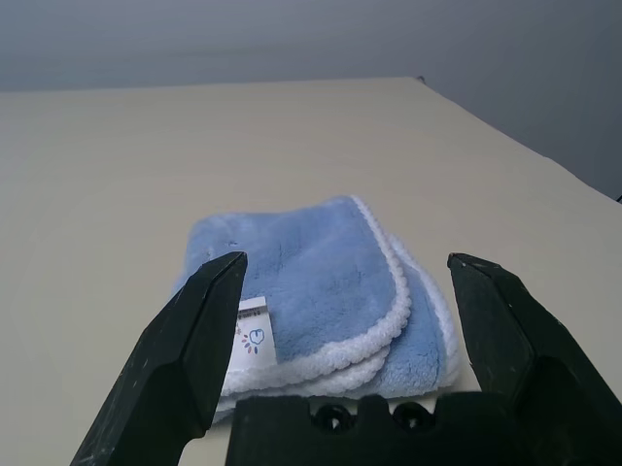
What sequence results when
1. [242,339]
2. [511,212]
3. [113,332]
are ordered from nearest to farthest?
[242,339] → [113,332] → [511,212]

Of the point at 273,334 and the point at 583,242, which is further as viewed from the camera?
the point at 583,242

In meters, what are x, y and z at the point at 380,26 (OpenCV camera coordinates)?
(0.173, -0.484, 0.871)

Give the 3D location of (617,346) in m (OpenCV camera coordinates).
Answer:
(0.168, 0.059, 0.204)

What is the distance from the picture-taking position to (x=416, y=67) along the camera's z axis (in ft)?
3.075

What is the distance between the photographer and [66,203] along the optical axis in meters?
0.365

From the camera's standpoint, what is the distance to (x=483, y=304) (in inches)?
3.87

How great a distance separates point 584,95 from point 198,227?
4.165ft

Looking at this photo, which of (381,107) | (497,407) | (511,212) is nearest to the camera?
(497,407)

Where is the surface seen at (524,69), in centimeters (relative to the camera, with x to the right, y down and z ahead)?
(58.0, -44.4, 99.8)

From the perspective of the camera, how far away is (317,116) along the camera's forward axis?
622 millimetres

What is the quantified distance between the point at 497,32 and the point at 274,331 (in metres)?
1.060

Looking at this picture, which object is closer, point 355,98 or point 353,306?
point 353,306

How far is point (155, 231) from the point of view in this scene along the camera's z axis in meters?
0.317

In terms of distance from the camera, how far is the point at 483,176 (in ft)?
1.327

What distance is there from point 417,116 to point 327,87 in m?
0.299

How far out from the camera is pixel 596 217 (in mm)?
323

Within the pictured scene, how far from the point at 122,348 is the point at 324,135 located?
0.401 m

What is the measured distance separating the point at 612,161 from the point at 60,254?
1.627 m

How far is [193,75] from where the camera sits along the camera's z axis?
865 millimetres

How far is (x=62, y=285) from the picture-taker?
25.6 cm

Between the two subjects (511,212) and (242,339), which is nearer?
(242,339)

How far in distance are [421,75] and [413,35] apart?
9.8 centimetres
